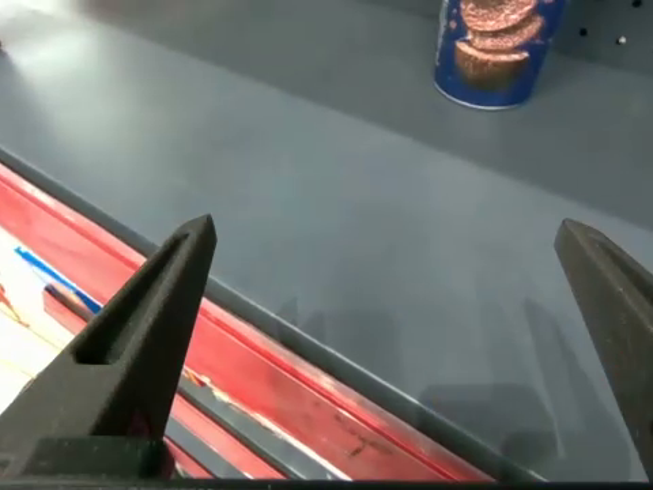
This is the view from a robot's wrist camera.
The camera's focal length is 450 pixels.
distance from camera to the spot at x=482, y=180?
That's 25.8 cm.
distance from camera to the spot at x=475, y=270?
That's 21.7 cm.
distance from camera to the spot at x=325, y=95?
That's 32.3 cm.
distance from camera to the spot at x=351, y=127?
That's 29.7 cm.
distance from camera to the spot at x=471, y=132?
That's 28.9 cm.
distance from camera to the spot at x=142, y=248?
That's 24.4 cm.
